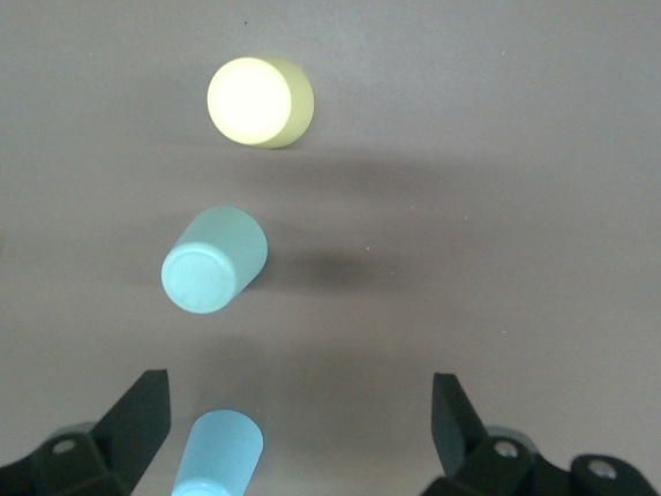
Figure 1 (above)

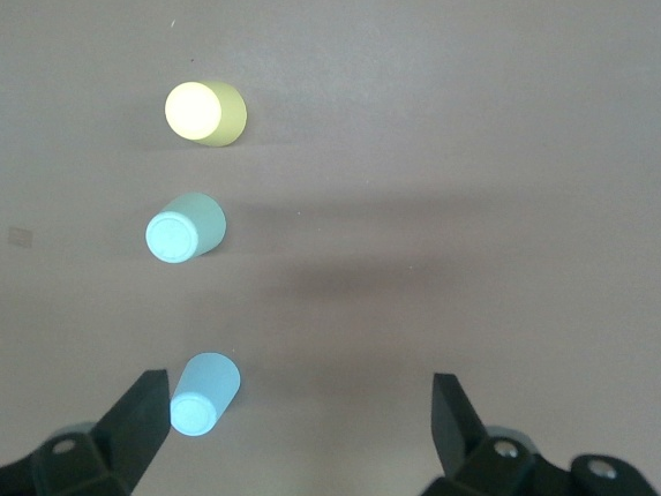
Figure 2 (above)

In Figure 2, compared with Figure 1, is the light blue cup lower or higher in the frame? lower
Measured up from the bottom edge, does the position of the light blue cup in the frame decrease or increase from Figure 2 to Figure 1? increase
